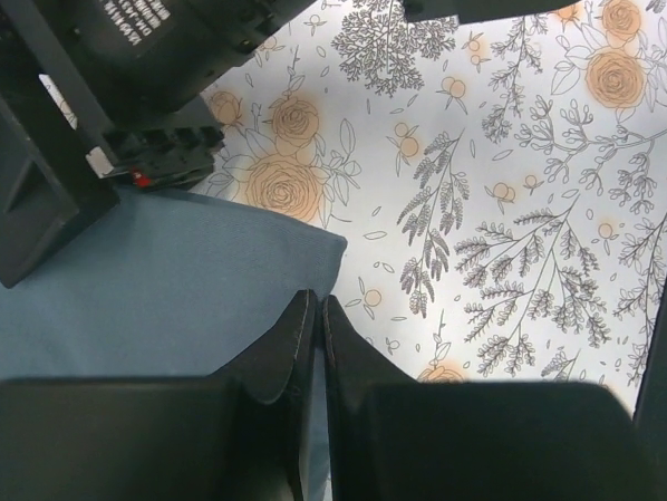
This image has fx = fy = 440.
Operator: Tell me the distance from the viewpoint to the spot at pixel <185, 45>.
Robot: Approximately 5.5 inches.
Operator: What's the camera's distance to the spot at pixel <359, 368>?
Robot: It's 3.3 inches away.
Operator: Compute the depth of the spot at pixel <248, 318> in camera coordinates.
Robot: Depth: 8.1 inches.
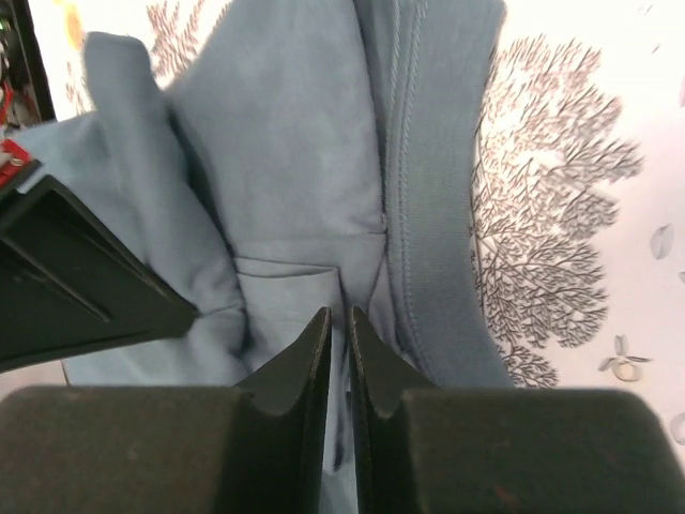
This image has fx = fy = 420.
Operator: Tell me the distance from the viewpoint to the spot at pixel <81, 141>.
Robot: Approximately 7.8 inches.
Operator: What's the camera's distance to the spot at pixel <531, 344>?
Robot: It's 5.0 inches away.
Operator: Compute the depth of the spot at pixel <651, 378> in camera coordinates.
Robot: Depth: 4.3 inches.
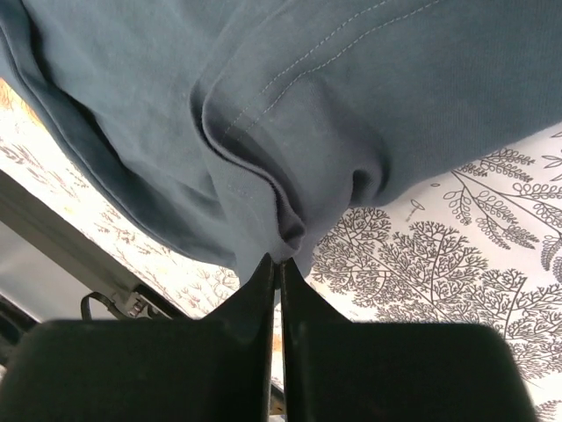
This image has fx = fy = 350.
Operator: Tell me the distance from the viewpoint to the spot at pixel <145, 25>.
Robot: Approximately 5.2 inches.
Operator: What's the camera's distance to the spot at pixel <459, 291>?
Robot: It's 6.2 inches away.
Operator: Compute the depth of the spot at pixel <259, 166> in camera coordinates.
Robot: Depth: 5.3 inches.
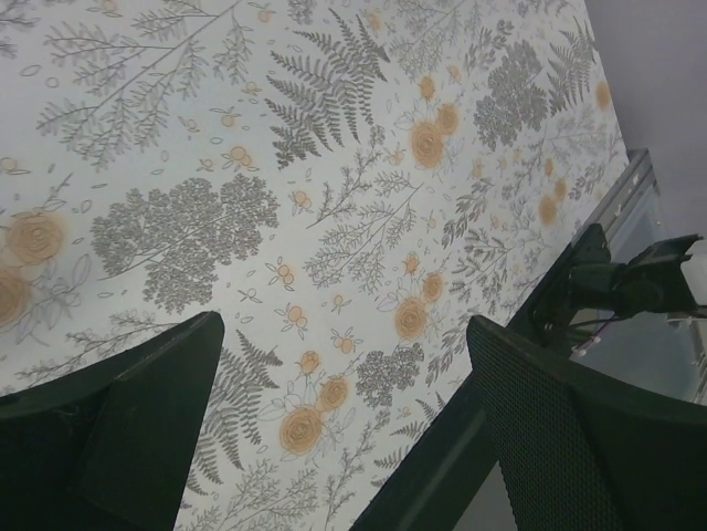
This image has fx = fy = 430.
Operator: Tell me the distance from the viewpoint to the spot at pixel <106, 86>.
Robot: Approximately 10.7 inches.
Operator: What's the camera's distance to the spot at pixel <192, 305>?
Robot: It's 12.1 inches away.
Operator: Compute the depth of the spot at pixel <612, 389> in camera coordinates.
Robot: Depth: 3.3 inches.
